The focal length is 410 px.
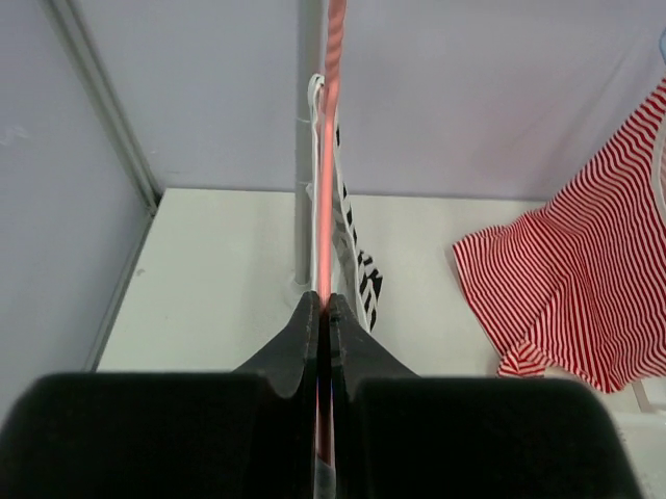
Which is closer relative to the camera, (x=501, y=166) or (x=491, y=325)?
(x=491, y=325)

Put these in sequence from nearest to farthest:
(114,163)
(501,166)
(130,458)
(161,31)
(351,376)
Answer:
1. (130,458)
2. (351,376)
3. (161,31)
4. (114,163)
5. (501,166)

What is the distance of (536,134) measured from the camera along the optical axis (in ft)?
2.238

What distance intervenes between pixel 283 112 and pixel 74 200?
1.118 ft

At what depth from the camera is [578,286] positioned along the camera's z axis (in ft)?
2.124

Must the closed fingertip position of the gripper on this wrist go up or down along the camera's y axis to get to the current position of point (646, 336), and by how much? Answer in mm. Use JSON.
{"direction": "down", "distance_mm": 83}

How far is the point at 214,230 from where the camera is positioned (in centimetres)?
74.2

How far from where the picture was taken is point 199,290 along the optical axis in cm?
66.5

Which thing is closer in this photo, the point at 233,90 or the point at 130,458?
the point at 130,458

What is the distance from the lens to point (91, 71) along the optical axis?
587 mm

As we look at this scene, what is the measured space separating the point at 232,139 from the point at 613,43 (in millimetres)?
591

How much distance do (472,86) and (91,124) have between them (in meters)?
0.588

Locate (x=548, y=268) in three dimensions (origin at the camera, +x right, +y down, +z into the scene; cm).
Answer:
(37.1, 2.7, 69.6)

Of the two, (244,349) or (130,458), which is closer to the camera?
(130,458)

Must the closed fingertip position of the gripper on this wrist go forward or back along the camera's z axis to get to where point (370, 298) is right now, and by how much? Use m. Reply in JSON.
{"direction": "forward", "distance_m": 0.509}

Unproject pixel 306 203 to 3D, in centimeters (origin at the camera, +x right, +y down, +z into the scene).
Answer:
(-3.3, -5.9, 47.6)

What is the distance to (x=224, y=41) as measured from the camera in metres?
0.565

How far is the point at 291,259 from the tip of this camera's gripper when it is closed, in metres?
0.562

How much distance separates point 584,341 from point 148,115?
0.774m

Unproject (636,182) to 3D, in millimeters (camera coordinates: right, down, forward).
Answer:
(395, -93, 525)

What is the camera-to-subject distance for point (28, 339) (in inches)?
20.02

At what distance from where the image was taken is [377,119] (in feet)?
2.177

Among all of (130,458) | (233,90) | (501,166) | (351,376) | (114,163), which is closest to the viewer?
(130,458)

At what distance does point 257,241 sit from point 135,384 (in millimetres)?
706

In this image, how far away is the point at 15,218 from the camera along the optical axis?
47.9 centimetres

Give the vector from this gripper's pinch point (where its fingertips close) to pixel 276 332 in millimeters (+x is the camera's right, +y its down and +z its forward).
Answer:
(-87, 102, 473)

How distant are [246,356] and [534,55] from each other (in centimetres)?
60.2
